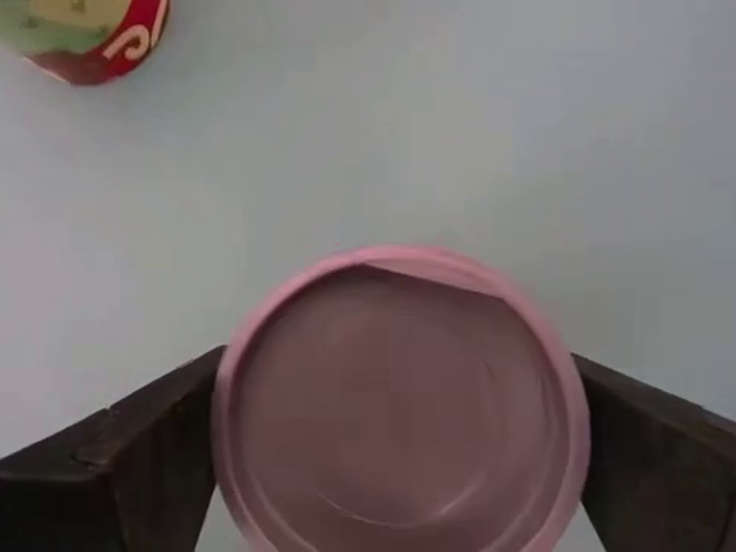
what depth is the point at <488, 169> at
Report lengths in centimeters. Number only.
16.7
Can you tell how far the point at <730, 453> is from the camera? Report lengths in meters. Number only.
0.063
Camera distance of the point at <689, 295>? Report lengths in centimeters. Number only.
15.9
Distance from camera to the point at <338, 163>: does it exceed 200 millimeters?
no
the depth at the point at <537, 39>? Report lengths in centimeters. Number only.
17.0
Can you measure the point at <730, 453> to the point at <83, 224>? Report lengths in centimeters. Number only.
19.0
